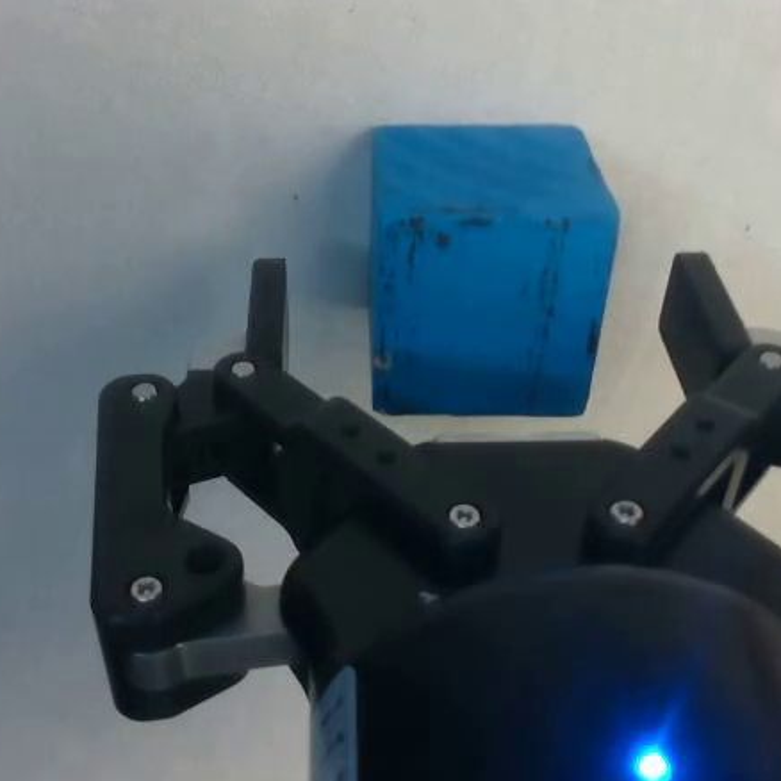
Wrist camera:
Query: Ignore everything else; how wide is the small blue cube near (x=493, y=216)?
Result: 4.8 cm
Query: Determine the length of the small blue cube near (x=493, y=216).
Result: 6.7 cm
